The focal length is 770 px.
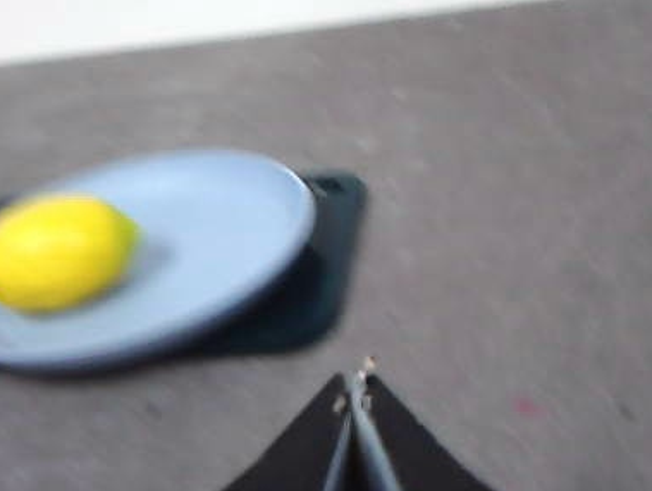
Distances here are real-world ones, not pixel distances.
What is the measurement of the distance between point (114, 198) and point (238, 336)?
0.17 metres

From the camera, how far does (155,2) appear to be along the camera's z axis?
2.605ft

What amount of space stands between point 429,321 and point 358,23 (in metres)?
0.46

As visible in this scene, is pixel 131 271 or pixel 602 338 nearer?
pixel 602 338

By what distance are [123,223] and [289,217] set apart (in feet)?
0.28

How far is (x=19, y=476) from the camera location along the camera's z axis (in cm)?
32.8

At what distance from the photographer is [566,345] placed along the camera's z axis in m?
0.33

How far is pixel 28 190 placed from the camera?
22.18 inches

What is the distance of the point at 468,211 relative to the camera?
0.44 m

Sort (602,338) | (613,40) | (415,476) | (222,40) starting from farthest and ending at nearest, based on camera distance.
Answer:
(222,40) > (613,40) > (602,338) > (415,476)

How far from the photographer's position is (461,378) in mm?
328

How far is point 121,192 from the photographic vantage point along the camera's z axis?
0.49 m

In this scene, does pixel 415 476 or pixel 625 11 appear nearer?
pixel 415 476

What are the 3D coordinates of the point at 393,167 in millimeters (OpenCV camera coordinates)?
(43, -50, 494)

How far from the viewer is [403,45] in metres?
0.68

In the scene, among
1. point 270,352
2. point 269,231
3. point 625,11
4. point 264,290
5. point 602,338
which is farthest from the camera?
point 625,11

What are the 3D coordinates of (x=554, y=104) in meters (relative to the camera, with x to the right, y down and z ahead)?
(0.157, -0.097, 0.529)

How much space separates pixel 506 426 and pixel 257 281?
13.1cm

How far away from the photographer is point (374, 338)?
360mm

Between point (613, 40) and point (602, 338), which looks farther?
point (613, 40)

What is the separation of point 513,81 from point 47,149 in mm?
365

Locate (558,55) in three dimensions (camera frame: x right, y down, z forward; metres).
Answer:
(0.181, -0.148, 0.599)

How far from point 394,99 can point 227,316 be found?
284 millimetres
